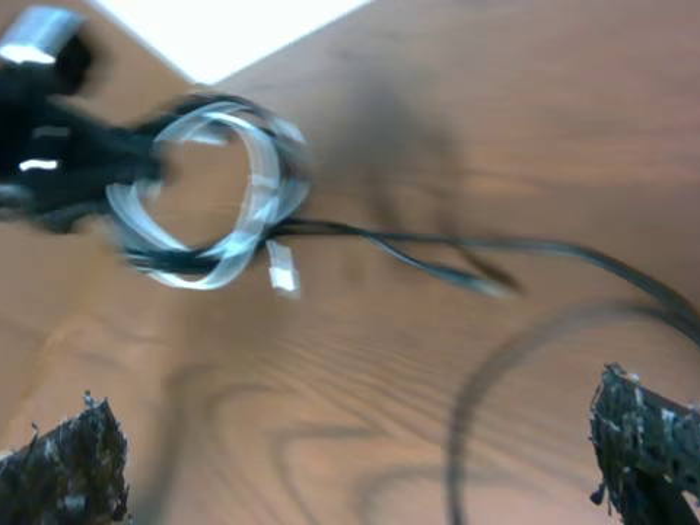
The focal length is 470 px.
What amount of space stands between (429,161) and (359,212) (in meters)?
0.078

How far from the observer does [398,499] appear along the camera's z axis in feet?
0.905

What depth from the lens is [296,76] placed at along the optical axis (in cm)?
68.2

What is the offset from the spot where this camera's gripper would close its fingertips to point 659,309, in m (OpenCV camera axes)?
(0.152, -0.011, 0.136)

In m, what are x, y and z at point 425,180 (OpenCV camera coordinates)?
(0.062, -0.068, 0.390)

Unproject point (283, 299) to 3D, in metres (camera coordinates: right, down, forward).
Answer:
(-0.062, 0.035, 0.445)

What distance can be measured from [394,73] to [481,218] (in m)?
0.245

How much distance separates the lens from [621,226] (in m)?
0.261

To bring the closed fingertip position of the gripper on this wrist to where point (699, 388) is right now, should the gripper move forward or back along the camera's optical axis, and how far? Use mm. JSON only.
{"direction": "forward", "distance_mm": 111}

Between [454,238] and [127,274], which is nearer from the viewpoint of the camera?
[454,238]

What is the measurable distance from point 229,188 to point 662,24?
20.10 inches

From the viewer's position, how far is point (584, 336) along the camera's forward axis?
248 mm

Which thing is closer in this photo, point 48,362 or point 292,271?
point 292,271

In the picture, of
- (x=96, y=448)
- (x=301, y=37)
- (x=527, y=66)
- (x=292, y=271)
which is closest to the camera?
(x=96, y=448)

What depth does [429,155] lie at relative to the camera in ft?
1.312

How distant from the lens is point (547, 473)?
0.757 ft

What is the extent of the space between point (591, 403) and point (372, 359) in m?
0.148

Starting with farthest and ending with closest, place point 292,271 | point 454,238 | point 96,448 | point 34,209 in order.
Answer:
point 292,271 → point 454,238 → point 34,209 → point 96,448

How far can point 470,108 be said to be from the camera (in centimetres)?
39.3

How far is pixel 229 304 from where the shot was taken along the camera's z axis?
0.509 metres

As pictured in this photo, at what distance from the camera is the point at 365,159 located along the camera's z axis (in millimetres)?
463

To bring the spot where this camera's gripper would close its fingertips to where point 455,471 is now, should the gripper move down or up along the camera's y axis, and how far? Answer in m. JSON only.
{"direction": "down", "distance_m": 0.081}

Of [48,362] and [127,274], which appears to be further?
[48,362]

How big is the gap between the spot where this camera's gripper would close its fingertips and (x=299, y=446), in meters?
0.274

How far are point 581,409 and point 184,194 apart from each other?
2.239ft

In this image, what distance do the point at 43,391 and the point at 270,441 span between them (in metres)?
0.632

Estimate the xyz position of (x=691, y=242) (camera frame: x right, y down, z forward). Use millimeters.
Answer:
(169, -10, 234)
